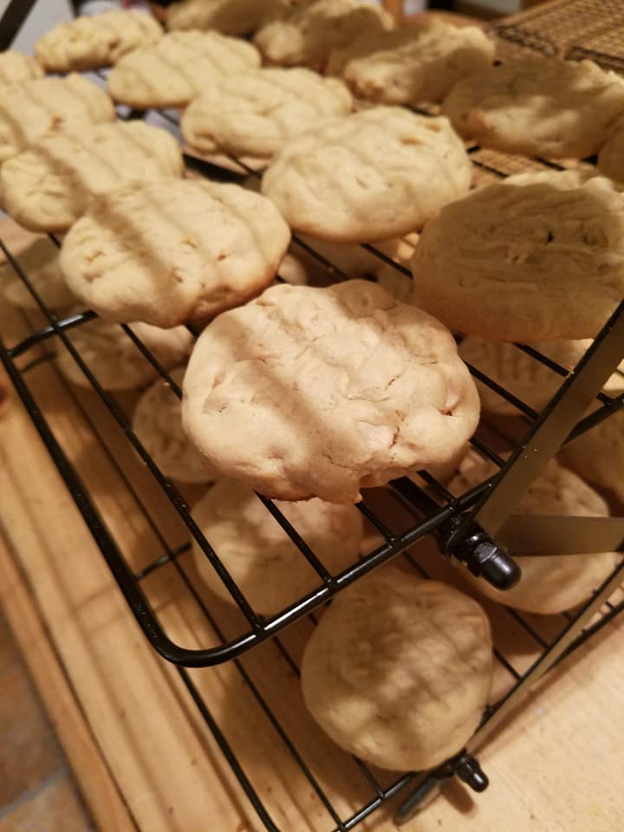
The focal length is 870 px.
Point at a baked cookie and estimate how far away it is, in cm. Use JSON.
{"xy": [325, 392], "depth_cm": 20.3}
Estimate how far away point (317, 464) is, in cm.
19.1
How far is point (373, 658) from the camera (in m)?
0.251
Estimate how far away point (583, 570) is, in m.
0.270
